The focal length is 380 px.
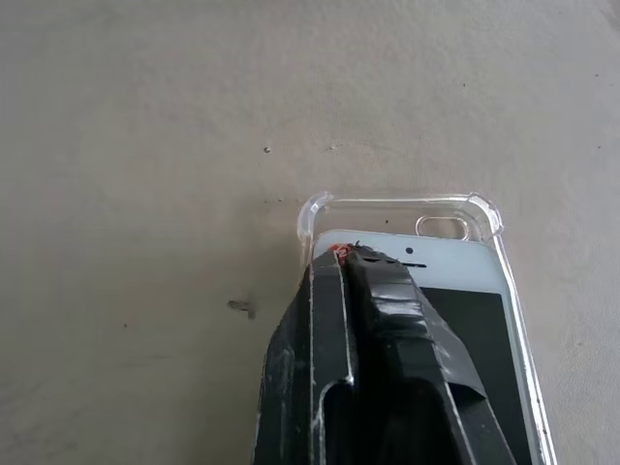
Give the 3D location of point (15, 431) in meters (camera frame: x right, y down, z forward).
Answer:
(-0.065, 0.045, 0.084)

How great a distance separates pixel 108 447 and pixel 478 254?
103 millimetres

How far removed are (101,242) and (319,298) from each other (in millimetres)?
68

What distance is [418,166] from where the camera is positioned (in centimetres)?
12.3

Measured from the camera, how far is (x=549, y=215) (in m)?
0.118

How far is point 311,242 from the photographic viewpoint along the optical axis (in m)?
0.110

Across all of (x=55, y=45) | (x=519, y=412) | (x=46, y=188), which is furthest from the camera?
(x=55, y=45)

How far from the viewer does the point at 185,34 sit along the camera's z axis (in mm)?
138

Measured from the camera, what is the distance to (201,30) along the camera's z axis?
139 mm

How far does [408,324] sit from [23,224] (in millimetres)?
106

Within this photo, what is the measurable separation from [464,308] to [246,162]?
0.246 ft

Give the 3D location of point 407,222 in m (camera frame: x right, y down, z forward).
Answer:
(0.031, -0.003, 0.117)

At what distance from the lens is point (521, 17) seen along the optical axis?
0.502 feet

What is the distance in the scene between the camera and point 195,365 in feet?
0.301

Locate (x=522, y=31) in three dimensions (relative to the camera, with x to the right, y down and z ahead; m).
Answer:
(0.086, -0.080, 0.150)

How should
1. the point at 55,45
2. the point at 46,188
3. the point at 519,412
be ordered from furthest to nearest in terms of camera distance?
the point at 55,45 → the point at 46,188 → the point at 519,412

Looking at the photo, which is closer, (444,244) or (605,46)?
(444,244)

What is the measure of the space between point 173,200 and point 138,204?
0.010 m

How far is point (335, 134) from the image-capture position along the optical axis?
0.125 metres

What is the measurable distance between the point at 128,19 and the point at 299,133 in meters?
0.080

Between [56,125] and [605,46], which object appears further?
[605,46]

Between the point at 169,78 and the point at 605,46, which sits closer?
the point at 169,78

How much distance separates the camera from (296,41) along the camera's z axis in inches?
5.50
